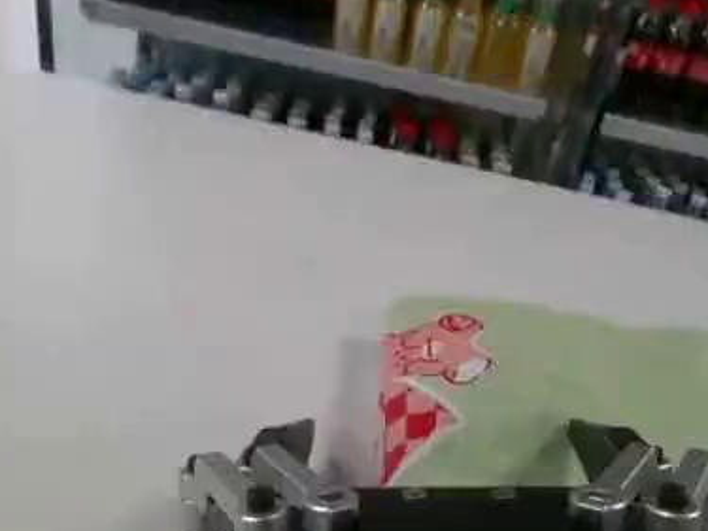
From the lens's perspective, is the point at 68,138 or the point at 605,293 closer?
the point at 605,293

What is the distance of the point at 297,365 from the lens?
280 millimetres

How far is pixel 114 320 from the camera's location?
0.287 m

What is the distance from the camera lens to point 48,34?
3.795 ft

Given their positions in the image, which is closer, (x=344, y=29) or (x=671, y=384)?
(x=671, y=384)

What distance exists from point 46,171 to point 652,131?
113.0 centimetres

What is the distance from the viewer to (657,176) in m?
1.407

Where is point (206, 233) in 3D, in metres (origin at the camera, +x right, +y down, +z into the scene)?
(-0.084, -0.018, 0.371)

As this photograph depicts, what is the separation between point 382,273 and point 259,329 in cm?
9.4

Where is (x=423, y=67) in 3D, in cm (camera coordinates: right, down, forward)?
(13.8, -38.4, 121.0)

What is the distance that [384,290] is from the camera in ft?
1.147

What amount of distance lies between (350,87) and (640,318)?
46.44 inches

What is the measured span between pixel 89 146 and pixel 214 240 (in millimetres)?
146

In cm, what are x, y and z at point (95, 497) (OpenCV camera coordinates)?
(-8.3, 7.5, 20.6)

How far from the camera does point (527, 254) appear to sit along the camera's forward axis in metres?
0.425

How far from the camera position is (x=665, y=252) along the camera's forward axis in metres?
0.472

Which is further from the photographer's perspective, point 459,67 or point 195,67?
point 195,67

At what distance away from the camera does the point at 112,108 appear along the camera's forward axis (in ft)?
1.707

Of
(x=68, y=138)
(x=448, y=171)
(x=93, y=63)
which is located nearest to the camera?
(x=68, y=138)

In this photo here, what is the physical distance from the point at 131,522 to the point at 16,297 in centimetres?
13.8

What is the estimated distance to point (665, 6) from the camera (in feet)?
3.734

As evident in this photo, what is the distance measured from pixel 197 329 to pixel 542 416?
162 millimetres

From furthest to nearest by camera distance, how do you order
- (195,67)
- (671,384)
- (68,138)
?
(195,67)
(68,138)
(671,384)
